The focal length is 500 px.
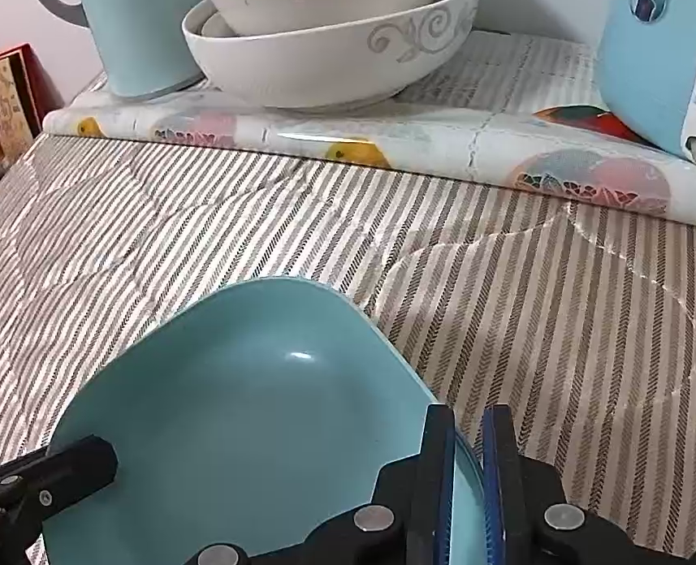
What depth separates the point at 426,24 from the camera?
0.23 metres

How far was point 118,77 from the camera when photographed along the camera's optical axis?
37.3 cm

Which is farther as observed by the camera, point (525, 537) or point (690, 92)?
point (690, 92)

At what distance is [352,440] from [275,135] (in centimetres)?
19.1

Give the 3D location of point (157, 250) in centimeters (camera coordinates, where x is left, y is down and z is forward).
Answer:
(11.1, -1.8, 27.5)

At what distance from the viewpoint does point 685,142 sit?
0.21 meters

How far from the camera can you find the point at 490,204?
24.3 centimetres

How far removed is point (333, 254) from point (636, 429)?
15.9cm

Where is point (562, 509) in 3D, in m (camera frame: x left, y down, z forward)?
(-0.034, 0.038, 0.070)

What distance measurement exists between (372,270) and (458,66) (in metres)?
0.18

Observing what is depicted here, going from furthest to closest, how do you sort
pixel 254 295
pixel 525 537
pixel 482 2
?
pixel 482 2 > pixel 254 295 > pixel 525 537

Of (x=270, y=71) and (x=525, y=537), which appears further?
(x=270, y=71)

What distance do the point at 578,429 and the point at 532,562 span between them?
0.12 m

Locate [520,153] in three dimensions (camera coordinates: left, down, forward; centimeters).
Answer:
(-8.2, -6.3, 22.7)

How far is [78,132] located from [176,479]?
0.33 m

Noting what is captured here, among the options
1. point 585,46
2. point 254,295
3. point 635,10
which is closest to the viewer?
point 254,295

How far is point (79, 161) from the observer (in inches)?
14.18

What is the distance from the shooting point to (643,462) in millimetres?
155

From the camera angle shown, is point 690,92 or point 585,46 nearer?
point 690,92

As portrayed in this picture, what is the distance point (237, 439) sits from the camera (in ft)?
0.56

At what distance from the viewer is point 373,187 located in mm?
266

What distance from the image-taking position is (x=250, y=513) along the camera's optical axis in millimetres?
158

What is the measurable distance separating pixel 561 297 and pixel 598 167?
0.07 meters
